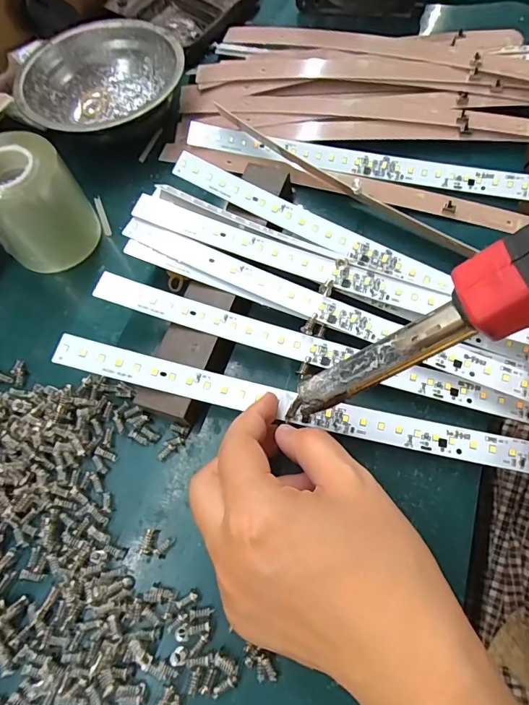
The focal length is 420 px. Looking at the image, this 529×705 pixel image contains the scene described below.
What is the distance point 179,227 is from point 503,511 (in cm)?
30.8

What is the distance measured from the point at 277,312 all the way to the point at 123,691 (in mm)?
205

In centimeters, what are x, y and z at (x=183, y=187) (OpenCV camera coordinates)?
(-5.4, -11.2, 29.4)

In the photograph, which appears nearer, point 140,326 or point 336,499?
point 336,499

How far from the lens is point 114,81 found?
1.267 feet

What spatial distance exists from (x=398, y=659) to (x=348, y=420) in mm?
116

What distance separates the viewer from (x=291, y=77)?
0.350 m

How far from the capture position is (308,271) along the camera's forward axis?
0.262 meters

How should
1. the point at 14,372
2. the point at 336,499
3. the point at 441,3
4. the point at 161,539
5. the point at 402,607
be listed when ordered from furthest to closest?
1. the point at 441,3
2. the point at 14,372
3. the point at 161,539
4. the point at 336,499
5. the point at 402,607

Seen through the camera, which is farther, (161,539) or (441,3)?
(441,3)

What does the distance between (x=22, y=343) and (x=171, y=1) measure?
1.174 feet

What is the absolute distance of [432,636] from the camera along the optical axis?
0.451 ft

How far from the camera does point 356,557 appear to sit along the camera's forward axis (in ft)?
0.495

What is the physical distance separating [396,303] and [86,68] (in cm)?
34.0

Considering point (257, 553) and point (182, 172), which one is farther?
point (182, 172)

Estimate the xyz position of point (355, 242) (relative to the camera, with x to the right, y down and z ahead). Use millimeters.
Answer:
(60, -72, 277)

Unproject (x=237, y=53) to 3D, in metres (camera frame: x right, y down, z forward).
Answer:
(-0.023, -0.269, 0.390)

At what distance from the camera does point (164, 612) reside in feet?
0.685

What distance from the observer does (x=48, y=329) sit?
0.288 m

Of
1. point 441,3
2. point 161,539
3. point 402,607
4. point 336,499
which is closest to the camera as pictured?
point 402,607

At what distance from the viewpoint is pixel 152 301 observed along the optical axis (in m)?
0.259

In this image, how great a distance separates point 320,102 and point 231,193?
0.123m

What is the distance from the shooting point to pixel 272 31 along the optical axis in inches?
15.22
